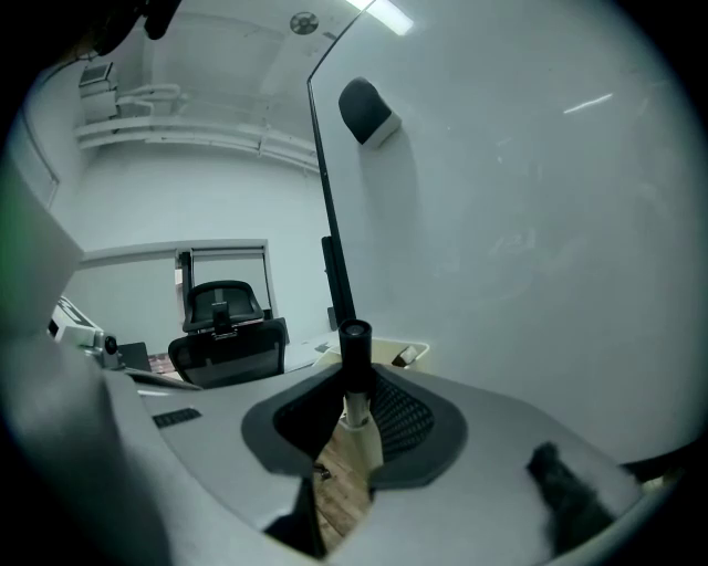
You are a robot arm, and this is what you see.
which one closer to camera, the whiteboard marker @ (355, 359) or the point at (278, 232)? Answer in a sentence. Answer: Comparing the whiteboard marker @ (355, 359) with the point at (278, 232), the nearer to the camera is the whiteboard marker @ (355, 359).
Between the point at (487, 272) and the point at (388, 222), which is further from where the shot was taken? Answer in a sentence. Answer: Between the point at (388, 222) and the point at (487, 272), the greater distance from the camera belongs to the point at (388, 222).
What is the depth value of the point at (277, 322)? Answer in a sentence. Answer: The camera sees the point at (277, 322) at a depth of 74.3 centimeters.
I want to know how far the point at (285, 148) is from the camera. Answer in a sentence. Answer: The range from the camera to the point at (285, 148) is 153.1 centimeters.
